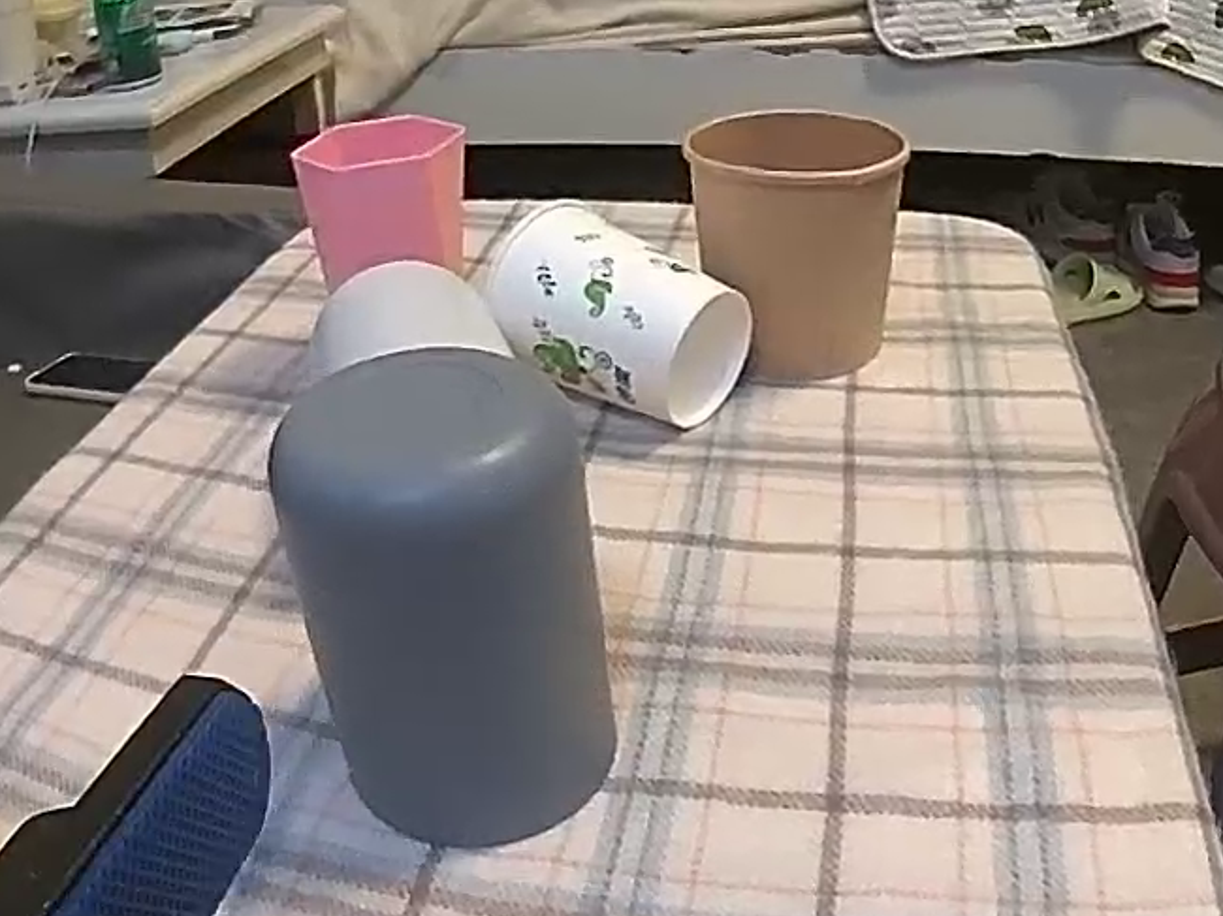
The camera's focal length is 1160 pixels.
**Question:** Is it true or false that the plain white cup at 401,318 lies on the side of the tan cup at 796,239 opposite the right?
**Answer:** true

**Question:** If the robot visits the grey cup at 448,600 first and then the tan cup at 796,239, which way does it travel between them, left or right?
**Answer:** right

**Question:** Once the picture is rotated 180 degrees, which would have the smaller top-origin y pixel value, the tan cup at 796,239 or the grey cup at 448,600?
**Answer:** the grey cup

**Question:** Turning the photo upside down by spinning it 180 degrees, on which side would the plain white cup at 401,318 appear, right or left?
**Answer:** right

